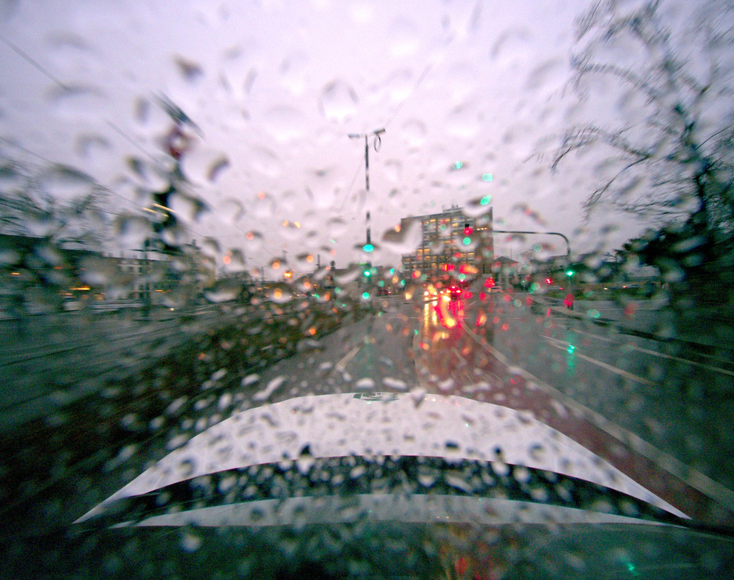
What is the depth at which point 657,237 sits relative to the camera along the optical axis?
15549 millimetres

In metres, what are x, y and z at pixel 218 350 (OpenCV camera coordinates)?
(-3.28, 1.31, 5.86)

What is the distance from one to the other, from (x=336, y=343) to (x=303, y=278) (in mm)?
17283

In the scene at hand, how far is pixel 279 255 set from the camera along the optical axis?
77.3ft

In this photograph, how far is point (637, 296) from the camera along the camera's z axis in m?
27.1

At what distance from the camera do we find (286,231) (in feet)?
77.2

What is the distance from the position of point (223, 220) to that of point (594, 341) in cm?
1013

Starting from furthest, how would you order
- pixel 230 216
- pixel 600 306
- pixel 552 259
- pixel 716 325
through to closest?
pixel 552 259, pixel 600 306, pixel 716 325, pixel 230 216

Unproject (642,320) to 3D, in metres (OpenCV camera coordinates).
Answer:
(11.46, 1.33, 11.66)

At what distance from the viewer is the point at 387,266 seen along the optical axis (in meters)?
28.4

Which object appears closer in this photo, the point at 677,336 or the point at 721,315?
the point at 677,336

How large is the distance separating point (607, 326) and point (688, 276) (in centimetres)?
661

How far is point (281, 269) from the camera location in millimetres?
23708

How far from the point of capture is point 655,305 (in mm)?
18009

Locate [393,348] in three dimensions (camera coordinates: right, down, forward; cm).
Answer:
(221, 609, 2803)

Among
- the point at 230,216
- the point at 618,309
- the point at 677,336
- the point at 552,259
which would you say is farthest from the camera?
the point at 552,259

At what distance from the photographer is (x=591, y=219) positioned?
43.1ft

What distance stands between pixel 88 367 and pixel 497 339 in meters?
8.73

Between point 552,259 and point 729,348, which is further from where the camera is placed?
point 552,259

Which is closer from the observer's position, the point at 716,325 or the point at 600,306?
the point at 716,325

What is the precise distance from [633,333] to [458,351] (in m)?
7.66

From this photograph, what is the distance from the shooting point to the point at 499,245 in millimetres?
54516

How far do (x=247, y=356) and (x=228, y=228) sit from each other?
99.2 inches
